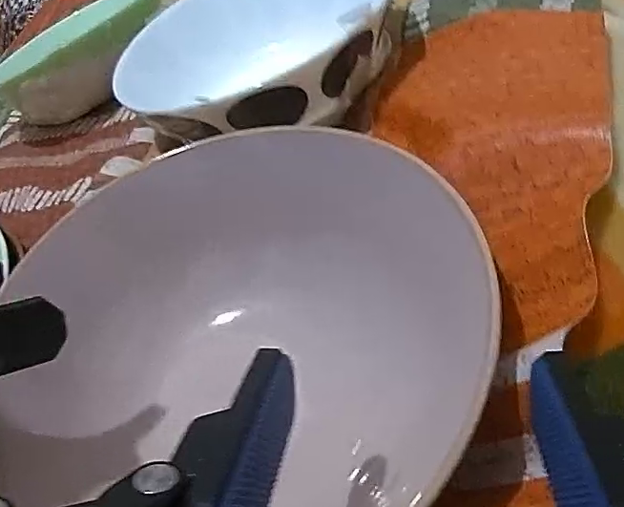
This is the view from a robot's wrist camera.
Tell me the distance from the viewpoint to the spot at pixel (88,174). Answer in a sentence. That's 30.0cm.
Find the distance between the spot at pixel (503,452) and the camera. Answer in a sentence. Its depth is about 13.1cm.
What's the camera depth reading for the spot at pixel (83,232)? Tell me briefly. Looks like 20.1cm.
